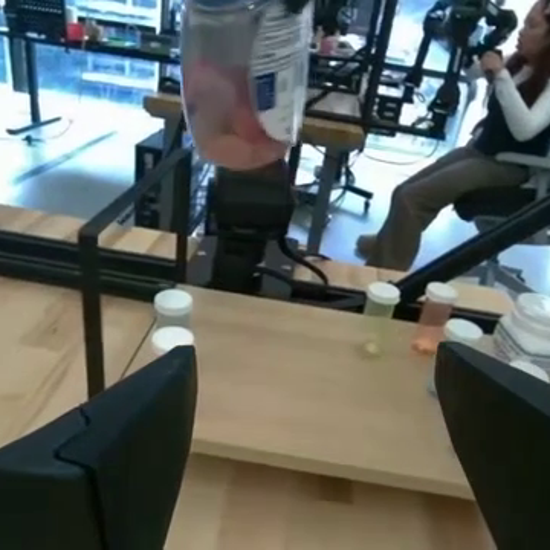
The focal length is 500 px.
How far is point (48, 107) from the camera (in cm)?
419.9
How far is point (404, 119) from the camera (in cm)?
192.2
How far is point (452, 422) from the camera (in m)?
0.10
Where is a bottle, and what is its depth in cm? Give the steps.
Pixel: (440, 292)
Edge pixels: (426, 353), (444, 283)
Size in pixels = √((444 − 426)² + (353 − 283)²) = 72 px
Actual size ≈ 6.5 cm
Depth = focal length × actual size ÷ size in pixels = 500 × 6.5 ÷ 72 = 45.1 cm
